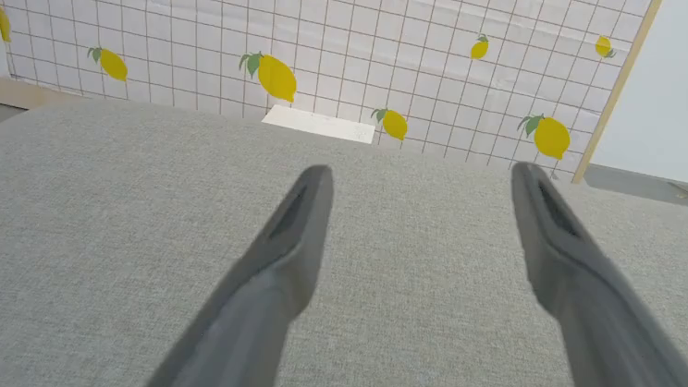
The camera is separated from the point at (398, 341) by 25.3 centimeters.
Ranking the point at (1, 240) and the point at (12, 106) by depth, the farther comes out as the point at (12, 106).
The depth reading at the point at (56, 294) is 26.0 centimeters.
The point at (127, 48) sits 98.2 centimeters from the camera.
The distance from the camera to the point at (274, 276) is 8.2 centimeters.
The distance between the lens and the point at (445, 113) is 94.3 centimeters.
